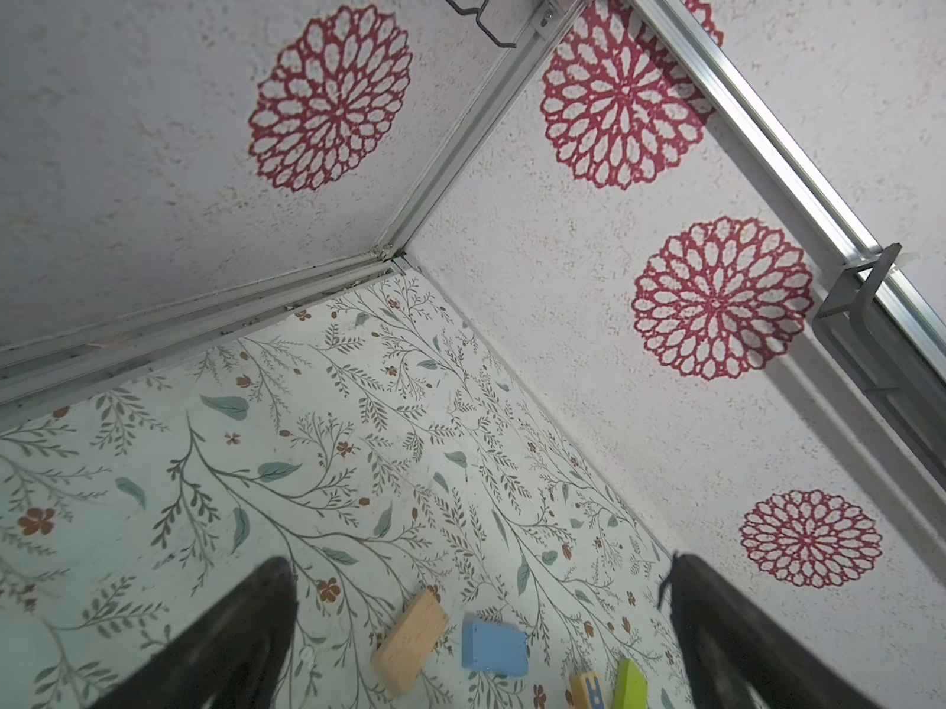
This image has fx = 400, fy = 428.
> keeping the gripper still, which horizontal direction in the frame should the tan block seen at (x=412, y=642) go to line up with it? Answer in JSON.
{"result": "right"}
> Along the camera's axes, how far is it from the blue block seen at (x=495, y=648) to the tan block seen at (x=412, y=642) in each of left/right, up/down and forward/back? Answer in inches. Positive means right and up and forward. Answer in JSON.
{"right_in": -2.4, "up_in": 1.3, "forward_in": -1.6}
